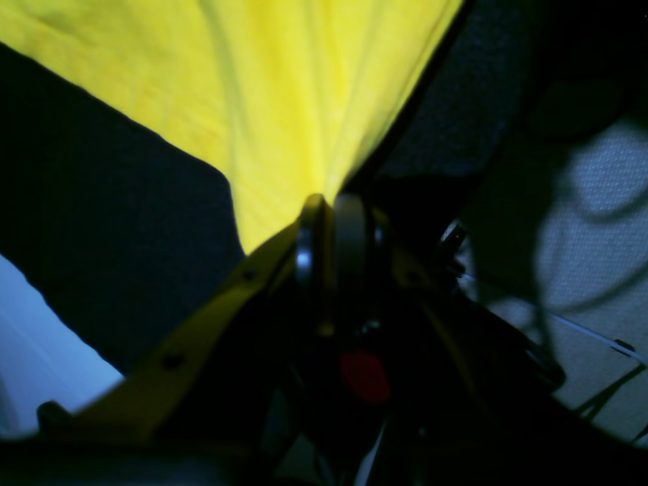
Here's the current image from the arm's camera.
### Estimate the real-world distance between the spot at pixel 32,25 and the spot at pixel 43,212. Report lengths in centimeters.
Looks like 12.9 cm.

### Depth estimate for the spot at pixel 518,25, please. Report lengths in centimeters.
The spot at pixel 518,25 sits about 11.4 cm away.

### With the spot at pixel 43,212 as zero, what's the depth of the spot at pixel 33,403 (centimeters)?
14.6 cm.

### how far is it the spot at pixel 149,109 to the spot at pixel 193,206
Report lengths in centimeters.
Straight line: 5.3 cm.

### What's the camera's distance to the spot at pixel 1,148 (centimeters)?
28.7 cm from the camera.

